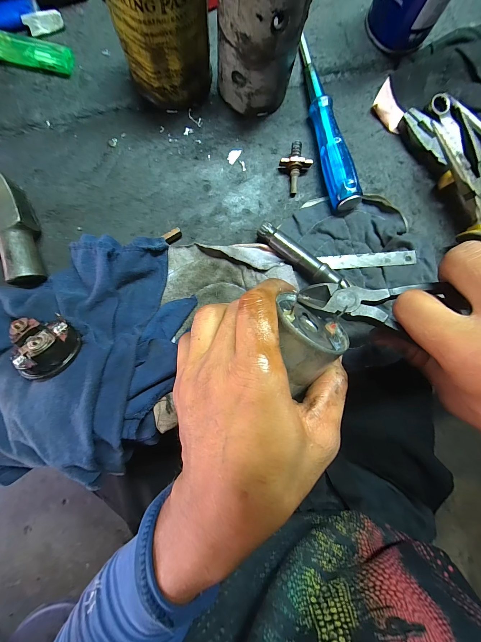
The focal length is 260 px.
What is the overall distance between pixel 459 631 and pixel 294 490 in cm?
22.0

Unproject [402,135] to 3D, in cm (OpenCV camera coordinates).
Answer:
(15.9, -18.2, 25.5)

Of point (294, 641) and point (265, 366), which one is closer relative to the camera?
point (265, 366)

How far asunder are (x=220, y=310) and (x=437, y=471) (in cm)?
46.4

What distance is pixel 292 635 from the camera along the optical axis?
0.19m

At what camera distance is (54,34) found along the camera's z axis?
24.7 centimetres

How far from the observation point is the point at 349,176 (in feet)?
0.74

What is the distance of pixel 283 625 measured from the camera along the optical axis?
196 millimetres

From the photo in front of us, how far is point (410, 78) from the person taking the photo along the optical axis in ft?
0.84

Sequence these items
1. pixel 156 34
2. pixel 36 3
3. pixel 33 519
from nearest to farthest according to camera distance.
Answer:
1. pixel 156 34
2. pixel 36 3
3. pixel 33 519

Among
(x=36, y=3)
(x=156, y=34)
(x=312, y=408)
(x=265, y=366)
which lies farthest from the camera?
(x=36, y=3)

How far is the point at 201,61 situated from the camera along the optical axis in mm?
221

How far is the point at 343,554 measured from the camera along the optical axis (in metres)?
0.27

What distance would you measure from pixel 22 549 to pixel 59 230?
53.62 inches

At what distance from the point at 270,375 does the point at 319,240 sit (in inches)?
6.60

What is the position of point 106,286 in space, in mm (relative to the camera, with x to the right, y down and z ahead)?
(-109, -28, 211)

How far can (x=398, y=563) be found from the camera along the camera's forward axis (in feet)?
0.83

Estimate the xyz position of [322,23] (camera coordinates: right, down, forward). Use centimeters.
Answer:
(8.4, -30.5, 26.6)

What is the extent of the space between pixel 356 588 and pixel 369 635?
42 millimetres

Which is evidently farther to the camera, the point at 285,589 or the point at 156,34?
the point at 285,589

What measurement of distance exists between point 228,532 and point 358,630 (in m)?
0.17

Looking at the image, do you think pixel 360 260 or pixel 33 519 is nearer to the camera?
pixel 360 260

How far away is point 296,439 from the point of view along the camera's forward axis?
12.5 cm
